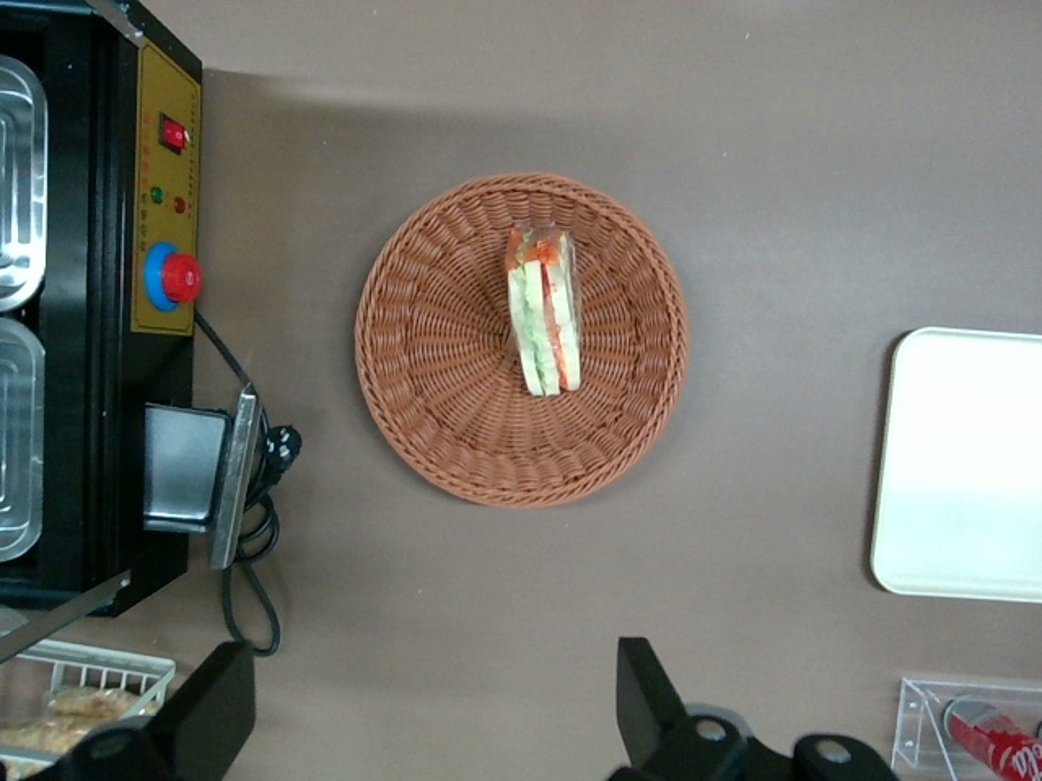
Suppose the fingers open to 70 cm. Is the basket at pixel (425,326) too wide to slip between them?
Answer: no
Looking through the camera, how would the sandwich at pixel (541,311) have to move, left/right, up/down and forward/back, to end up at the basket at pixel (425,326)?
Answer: left: 10.5 cm, down: 0.1 cm and forward: 9.1 cm
